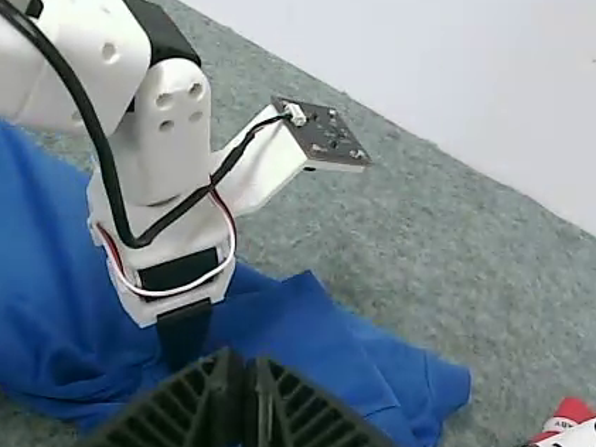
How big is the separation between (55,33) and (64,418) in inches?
7.77

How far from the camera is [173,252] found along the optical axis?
243 mm

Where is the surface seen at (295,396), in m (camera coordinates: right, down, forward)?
(-0.001, 0.031, 0.113)

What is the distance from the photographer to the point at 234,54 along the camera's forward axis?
0.584 metres

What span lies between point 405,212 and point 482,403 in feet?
0.552

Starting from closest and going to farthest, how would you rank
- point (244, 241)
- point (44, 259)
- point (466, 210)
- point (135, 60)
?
point (135, 60), point (44, 259), point (244, 241), point (466, 210)

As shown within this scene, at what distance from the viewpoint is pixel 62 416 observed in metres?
0.296

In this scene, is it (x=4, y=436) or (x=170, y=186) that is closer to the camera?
(x=170, y=186)

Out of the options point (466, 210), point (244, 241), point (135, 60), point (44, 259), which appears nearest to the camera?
point (135, 60)

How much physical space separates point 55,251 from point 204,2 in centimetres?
34.5

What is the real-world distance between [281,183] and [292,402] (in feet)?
0.494

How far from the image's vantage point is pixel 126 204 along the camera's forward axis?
23.0cm

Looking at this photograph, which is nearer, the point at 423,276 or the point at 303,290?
the point at 303,290

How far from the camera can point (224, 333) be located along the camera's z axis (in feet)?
1.172

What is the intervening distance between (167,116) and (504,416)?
303 mm

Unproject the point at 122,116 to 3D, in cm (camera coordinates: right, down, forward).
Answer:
(-5.5, -3.4, 20.3)

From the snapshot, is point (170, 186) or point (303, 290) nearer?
point (170, 186)

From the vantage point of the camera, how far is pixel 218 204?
0.248 metres

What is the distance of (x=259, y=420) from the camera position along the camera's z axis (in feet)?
0.380

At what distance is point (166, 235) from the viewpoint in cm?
24.0

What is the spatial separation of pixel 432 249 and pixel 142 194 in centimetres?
31.0

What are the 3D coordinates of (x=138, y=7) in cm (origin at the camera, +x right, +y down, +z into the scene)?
(-4.9, -6.6, 20.0)

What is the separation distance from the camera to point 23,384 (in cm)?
29.6
